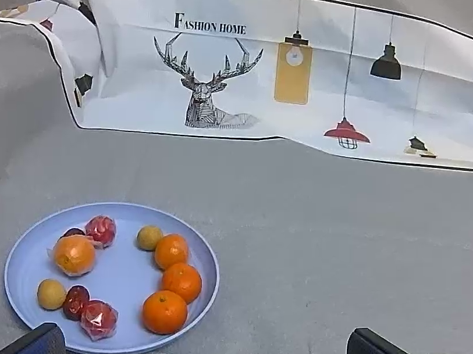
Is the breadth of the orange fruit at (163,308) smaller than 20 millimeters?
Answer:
no
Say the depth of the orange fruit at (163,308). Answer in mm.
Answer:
About 358 millimeters.
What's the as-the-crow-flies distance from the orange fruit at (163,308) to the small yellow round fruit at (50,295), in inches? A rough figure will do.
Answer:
Approximately 4 inches.
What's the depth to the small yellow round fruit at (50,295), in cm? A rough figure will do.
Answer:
That's 36 centimeters.
